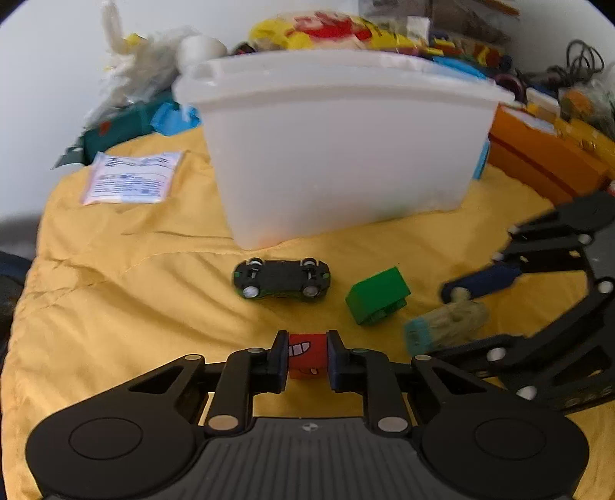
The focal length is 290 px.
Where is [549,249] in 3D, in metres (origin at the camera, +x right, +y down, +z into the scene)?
(0.132, -0.013, 0.113)

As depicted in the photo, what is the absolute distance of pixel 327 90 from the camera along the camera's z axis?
0.143 meters

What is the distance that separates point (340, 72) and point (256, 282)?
14.0cm

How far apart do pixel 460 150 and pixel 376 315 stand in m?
0.167

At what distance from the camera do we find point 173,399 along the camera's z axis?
0.210 ft

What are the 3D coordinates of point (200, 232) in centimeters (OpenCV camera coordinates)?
(-9.3, -3.6, 24.0)

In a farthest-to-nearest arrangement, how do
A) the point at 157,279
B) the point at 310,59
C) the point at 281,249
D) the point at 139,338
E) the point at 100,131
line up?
the point at 100,131, the point at 310,59, the point at 281,249, the point at 157,279, the point at 139,338

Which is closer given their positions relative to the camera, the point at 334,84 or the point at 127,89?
the point at 334,84

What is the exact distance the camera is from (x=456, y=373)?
0.081m

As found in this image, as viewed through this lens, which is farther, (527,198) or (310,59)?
(527,198)

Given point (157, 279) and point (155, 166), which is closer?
point (157, 279)

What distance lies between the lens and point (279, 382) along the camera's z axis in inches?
3.98

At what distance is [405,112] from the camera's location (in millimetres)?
166

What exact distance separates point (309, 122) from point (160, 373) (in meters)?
0.155

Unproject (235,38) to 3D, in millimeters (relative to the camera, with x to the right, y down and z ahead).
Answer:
(-149, -489, 436)

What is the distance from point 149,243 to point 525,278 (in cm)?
32.5

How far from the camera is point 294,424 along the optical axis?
0.060m

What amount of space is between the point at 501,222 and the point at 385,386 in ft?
0.879

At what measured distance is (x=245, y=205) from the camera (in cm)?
19.8

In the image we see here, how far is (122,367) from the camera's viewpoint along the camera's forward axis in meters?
0.145

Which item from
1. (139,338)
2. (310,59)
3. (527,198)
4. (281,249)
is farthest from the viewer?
(527,198)

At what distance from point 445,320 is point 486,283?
3.7 cm

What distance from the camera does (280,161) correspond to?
177mm
